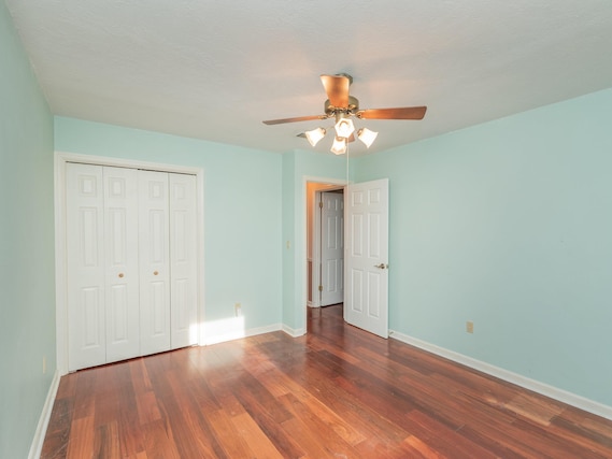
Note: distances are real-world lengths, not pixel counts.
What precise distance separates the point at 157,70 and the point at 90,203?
1737mm

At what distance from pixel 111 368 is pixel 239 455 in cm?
190

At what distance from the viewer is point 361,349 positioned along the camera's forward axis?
338 centimetres

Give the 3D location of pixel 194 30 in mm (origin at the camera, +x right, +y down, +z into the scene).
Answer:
(-561, -1005, 1550)

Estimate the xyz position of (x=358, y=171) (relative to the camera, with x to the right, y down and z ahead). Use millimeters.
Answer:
(768, -837, 4318)

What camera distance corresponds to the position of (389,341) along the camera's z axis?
3629mm

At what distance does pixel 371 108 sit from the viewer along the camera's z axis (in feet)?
8.02

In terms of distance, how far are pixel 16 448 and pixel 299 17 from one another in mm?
2479

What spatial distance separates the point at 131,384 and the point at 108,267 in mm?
1148

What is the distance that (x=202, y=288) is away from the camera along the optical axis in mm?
3525

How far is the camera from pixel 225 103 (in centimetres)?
244

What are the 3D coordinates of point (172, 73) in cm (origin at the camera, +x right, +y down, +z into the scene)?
(-85, -101, 198)

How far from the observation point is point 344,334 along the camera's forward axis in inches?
152

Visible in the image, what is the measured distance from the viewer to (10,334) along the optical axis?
146cm

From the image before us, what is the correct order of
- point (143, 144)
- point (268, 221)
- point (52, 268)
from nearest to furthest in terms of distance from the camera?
point (52, 268) → point (143, 144) → point (268, 221)

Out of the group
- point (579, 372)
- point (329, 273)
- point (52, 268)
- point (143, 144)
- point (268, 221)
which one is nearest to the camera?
point (579, 372)

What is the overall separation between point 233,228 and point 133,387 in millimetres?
1840

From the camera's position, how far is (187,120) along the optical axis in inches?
113

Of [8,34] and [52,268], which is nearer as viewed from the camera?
[8,34]

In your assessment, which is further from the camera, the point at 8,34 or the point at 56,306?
the point at 56,306

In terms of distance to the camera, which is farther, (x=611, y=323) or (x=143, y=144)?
(x=143, y=144)

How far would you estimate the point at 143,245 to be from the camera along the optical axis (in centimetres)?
328

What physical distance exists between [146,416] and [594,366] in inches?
131
